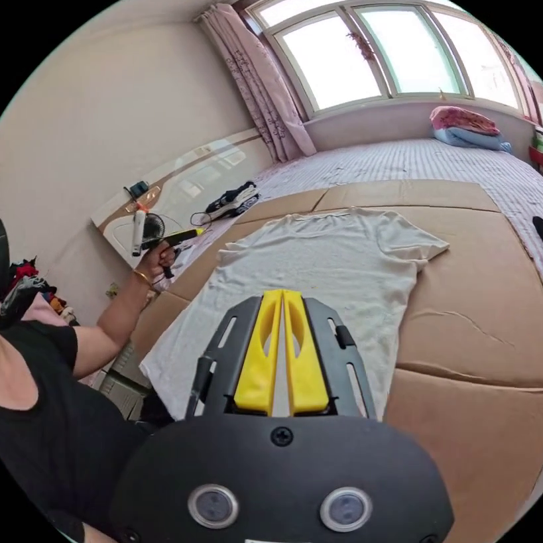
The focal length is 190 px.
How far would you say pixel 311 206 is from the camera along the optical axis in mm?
861

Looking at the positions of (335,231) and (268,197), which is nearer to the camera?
(335,231)

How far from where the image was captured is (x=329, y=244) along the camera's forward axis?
0.557m

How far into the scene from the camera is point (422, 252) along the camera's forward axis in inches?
13.86

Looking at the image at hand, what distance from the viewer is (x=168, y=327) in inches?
24.91

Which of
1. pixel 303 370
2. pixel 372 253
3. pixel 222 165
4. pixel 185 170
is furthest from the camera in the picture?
pixel 222 165

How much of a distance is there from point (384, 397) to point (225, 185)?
2.228m

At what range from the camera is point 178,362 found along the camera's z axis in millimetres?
461

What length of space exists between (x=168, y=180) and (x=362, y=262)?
6.070 ft

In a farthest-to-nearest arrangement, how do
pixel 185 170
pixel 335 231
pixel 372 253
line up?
1. pixel 185 170
2. pixel 335 231
3. pixel 372 253

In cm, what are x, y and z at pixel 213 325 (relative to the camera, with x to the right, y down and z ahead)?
(-16.7, 15.1, 50.9)

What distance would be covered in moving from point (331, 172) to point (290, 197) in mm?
507

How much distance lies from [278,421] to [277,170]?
8.280ft

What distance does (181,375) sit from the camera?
419 millimetres

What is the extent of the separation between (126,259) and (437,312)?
1.841 metres

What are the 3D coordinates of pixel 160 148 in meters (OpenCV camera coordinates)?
(-1.139, -1.299, 1.526)

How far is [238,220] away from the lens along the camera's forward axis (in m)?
1.223

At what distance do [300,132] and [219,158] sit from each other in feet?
3.706

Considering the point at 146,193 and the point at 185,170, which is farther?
the point at 185,170

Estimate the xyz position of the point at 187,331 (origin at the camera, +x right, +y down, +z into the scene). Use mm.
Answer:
(-269, 186, 543)

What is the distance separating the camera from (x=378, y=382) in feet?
0.743

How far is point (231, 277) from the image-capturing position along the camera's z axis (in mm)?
664

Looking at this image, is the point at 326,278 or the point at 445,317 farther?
the point at 326,278
